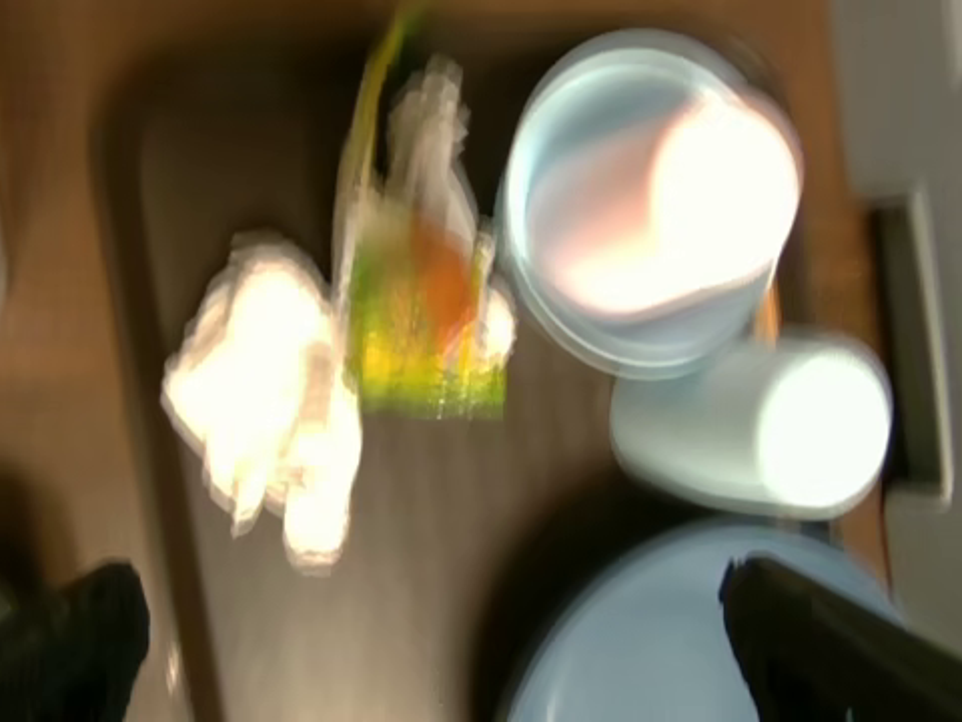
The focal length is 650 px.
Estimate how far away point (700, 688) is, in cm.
30.0
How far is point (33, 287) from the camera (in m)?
0.234
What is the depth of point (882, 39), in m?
0.298
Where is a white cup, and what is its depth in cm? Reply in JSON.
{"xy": [758, 434], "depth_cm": 21.6}
